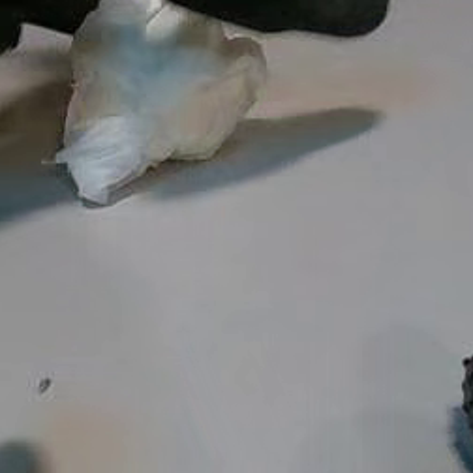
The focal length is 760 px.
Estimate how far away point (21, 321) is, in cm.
14.3
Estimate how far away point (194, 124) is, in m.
0.175
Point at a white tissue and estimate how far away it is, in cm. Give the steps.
Location: (166, 87)
Edge pixels: (97, 203), (192, 13)
Size in the image = sqrt((192 - 97)**2 + (203 - 13)**2) = 212 px
Actual size ~ 4.7 cm
Distance from the camera = focal length * actual size / size in the image = 760 * 4.7 / 212 = 16.8 cm
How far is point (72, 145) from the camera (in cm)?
17.5
